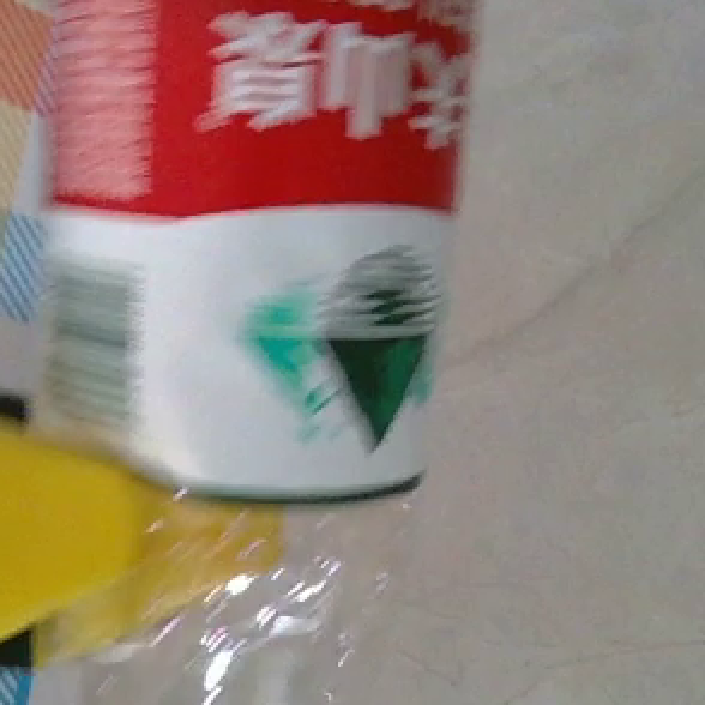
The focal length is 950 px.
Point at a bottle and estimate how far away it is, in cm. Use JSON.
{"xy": [264, 183], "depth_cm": 12.0}
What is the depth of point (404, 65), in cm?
12.2
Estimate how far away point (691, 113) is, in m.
0.35
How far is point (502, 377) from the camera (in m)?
0.40
